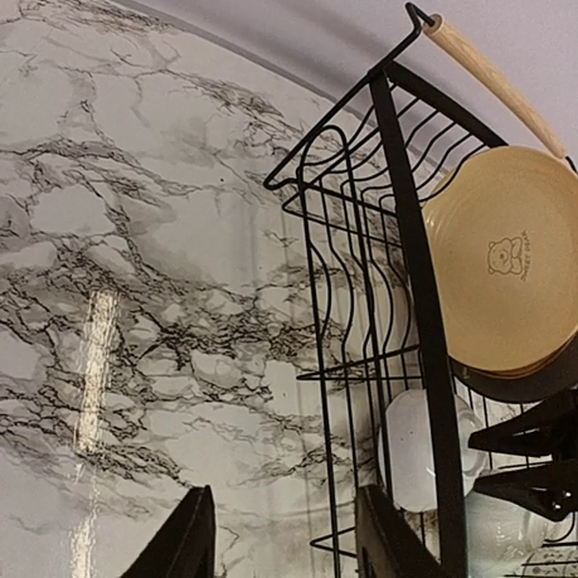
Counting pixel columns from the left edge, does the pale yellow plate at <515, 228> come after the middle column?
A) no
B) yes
B) yes
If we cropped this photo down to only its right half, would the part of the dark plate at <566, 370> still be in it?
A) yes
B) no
A) yes
